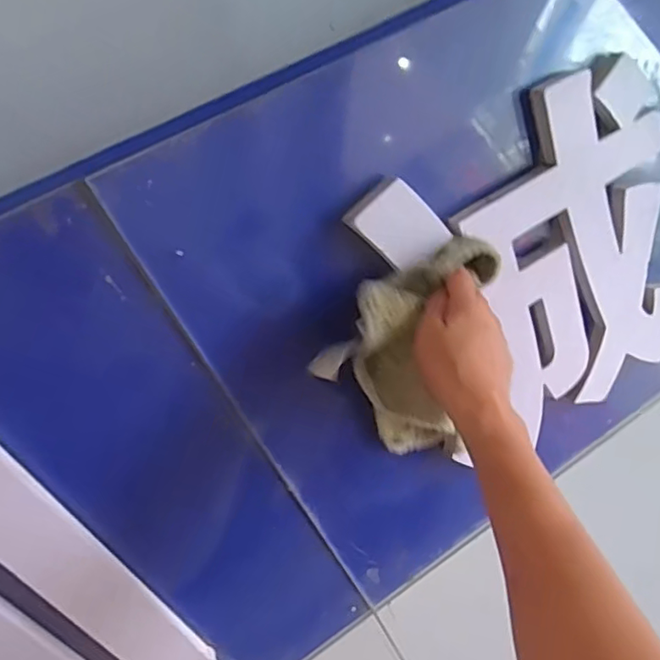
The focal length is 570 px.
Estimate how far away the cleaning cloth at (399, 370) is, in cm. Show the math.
Endpoints: (452, 237), (406, 453)
Actual span: about 19.2 cm
Span in the image = sqrt((452 - 406)^2 + (453 - 237)^2) = 221 px
Depth = focal length * actual span / span in the image = 570 * 19.2 / 221 = 49.5 cm
